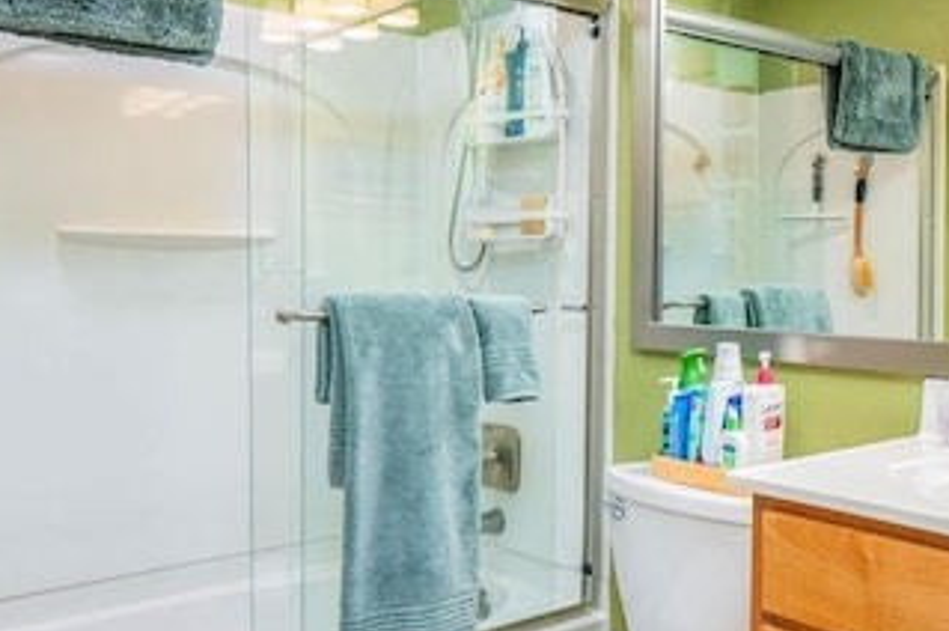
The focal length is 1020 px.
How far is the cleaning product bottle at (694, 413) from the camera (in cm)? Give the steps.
Edges: (695, 348), (687, 461)
True span ≈ 22.4 cm
Apparent span = √((695 - 687)² + (461 - 348)²) = 113 px
Depth = focal length × true span / apparent span = 1020 × 22.4 / 113 = 202.2 cm
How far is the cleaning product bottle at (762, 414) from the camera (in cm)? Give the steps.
Edges: (766, 351), (763, 464)
True span ≈ 21.7 cm
Apparent span = √((766 - 763)² + (464 - 351)²) = 113 px
Depth = focal length × true span / apparent span = 1020 × 21.7 / 113 = 195.9 cm
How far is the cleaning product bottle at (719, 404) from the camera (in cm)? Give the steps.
Edges: (732, 342), (715, 466)
True span ≈ 24.1 cm
Apparent span = √((732 - 715)² + (466 - 342)²) = 125 px
Depth = focal length × true span / apparent span = 1020 × 24.1 / 125 = 196.7 cm
